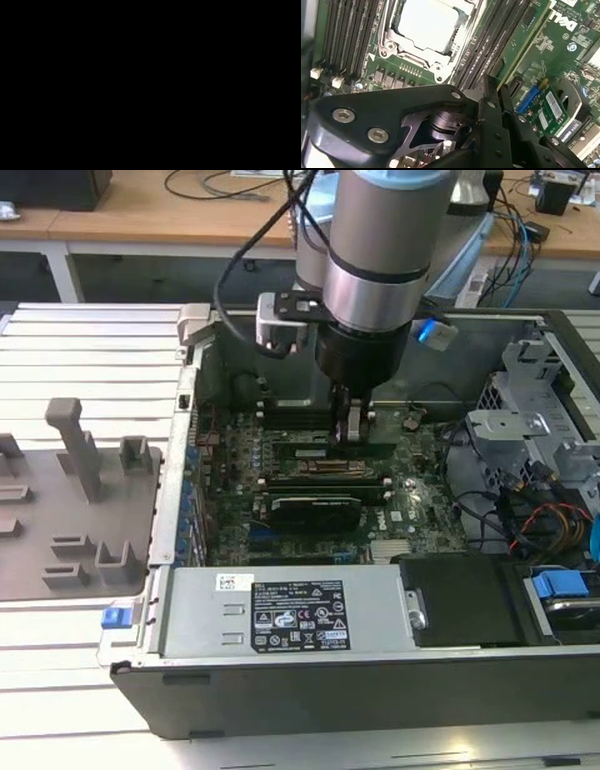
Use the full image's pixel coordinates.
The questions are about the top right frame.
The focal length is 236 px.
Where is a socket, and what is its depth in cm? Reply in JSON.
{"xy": [429, 21], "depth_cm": 19.4}
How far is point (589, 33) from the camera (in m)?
0.199
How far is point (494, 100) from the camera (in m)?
0.137
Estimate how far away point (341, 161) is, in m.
0.070
